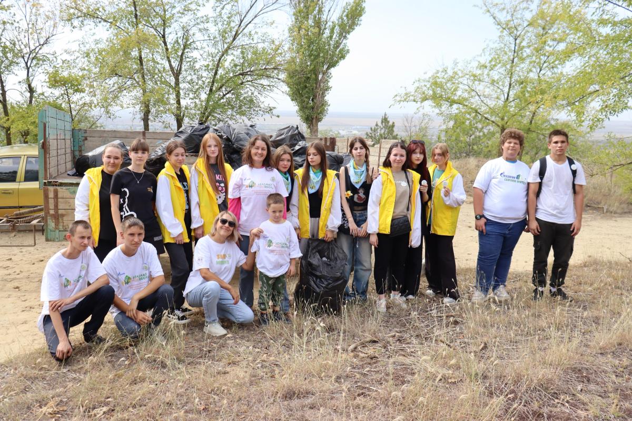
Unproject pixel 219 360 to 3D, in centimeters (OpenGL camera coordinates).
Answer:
(-74, -114, -356)

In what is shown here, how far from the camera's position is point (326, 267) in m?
4.34

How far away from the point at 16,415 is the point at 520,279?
5.37 m

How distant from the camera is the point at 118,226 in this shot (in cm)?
399

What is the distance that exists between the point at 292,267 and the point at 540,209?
251cm

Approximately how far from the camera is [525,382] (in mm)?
3053

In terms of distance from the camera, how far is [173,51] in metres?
15.5

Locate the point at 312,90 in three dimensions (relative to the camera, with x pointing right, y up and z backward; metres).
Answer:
(-0.18, 5.44, -21.12)

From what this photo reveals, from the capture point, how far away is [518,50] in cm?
1611

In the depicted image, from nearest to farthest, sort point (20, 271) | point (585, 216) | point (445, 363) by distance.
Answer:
point (445, 363) < point (20, 271) < point (585, 216)

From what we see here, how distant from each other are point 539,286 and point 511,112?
12556mm

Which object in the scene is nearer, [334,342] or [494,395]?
[494,395]

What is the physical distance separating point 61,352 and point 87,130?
493cm

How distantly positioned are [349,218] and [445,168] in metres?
1.15

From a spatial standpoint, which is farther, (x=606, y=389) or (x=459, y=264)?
(x=459, y=264)

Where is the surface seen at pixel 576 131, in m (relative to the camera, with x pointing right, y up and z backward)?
(7.54, 2.28, -13.53)

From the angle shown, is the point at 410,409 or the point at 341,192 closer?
the point at 410,409

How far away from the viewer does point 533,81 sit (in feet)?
50.2

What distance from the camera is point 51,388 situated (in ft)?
10.1

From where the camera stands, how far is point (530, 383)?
307 cm

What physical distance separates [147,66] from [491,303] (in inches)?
545

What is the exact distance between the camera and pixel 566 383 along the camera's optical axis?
3129mm

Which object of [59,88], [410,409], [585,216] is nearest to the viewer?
[410,409]
